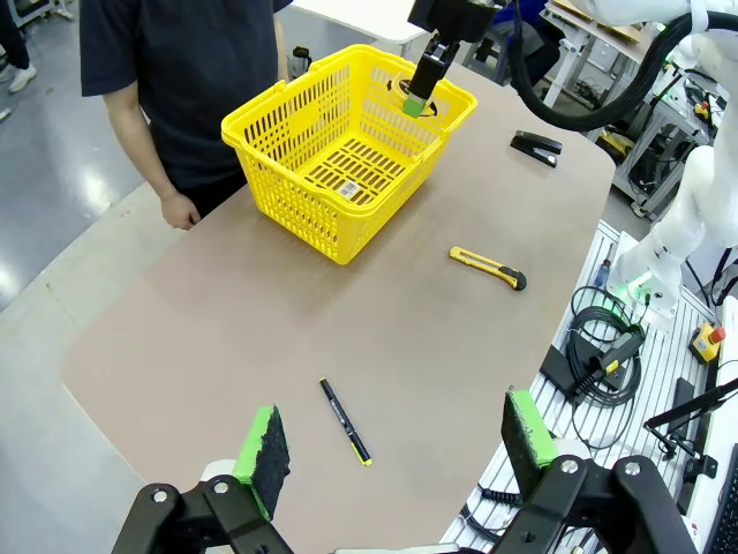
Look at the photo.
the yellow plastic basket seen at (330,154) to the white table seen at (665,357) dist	36.2 inches
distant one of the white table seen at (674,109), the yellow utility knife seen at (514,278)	the white table
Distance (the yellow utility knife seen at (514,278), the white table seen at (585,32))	66.9 inches
